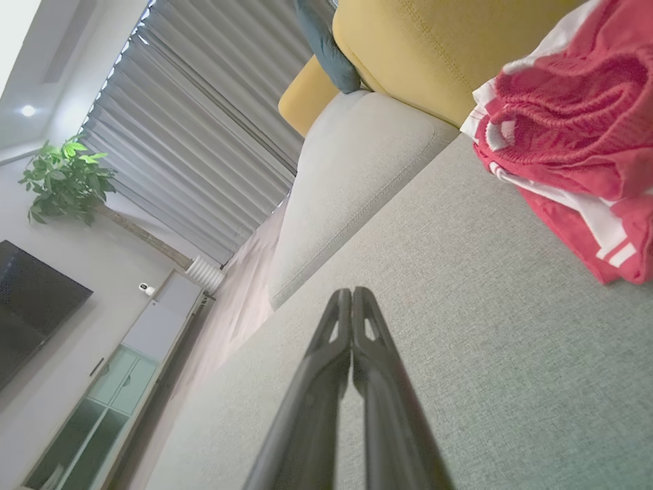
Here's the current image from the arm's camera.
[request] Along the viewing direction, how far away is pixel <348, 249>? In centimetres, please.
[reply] 47.0 centimetres, roughly.
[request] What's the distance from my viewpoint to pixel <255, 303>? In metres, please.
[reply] Estimated at 2.151 metres.
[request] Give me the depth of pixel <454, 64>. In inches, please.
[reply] Roughly 20.4 inches from the viewpoint.
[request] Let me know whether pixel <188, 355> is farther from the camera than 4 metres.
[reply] no
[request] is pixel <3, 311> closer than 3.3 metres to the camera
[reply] yes
